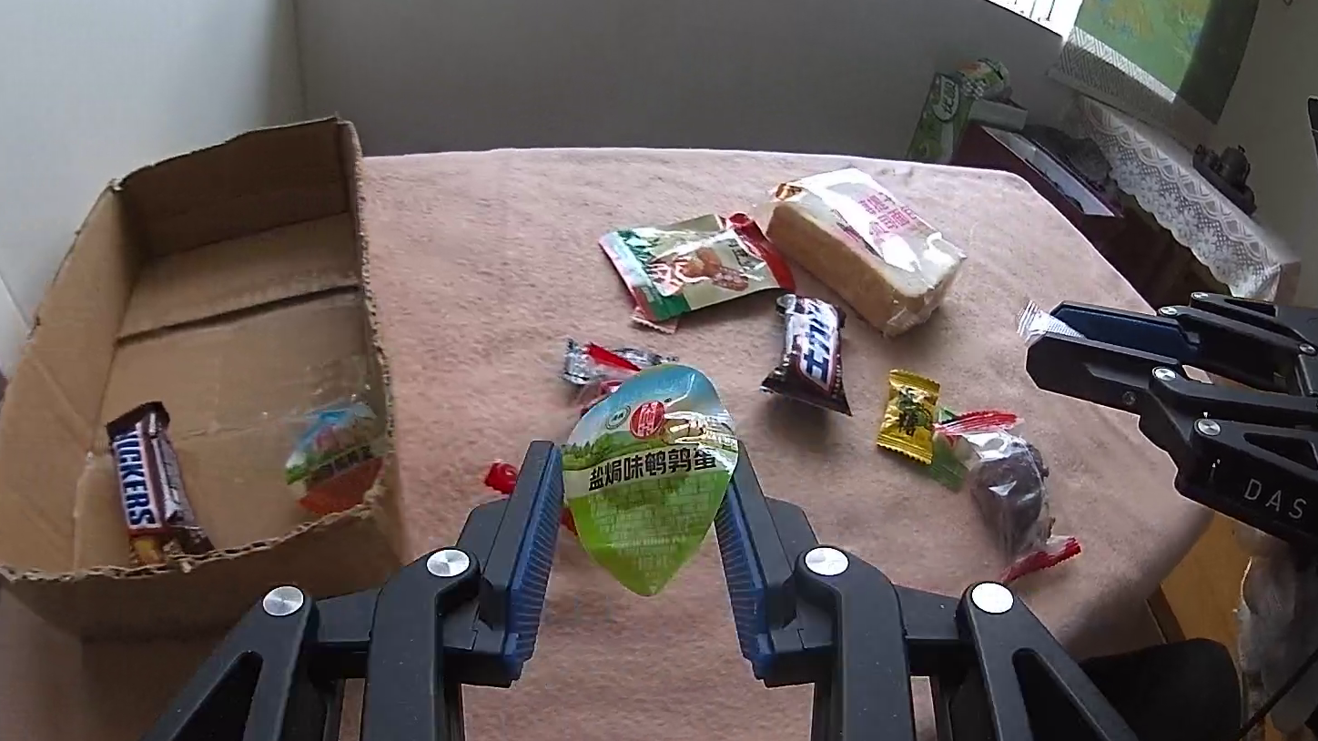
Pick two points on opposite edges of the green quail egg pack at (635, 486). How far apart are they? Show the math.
Real span ~ 4.3 cm
Opposite edges: (582, 547), (718, 394)
Span in the image = sqrt((718 - 582)**2 + (547 - 394)**2) = 205 px
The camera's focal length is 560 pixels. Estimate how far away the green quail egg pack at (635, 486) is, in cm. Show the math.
Distance from the camera = focal length * real span / span in the image = 560 * 4.3 / 205 = 11.7 cm
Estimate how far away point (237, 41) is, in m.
0.430
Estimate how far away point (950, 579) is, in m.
0.178
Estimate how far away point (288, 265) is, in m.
0.264
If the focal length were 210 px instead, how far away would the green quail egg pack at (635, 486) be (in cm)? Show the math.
Distance from the camera = focal length * real span / span in the image = 210 * 4.3 / 205 = 4.4 cm
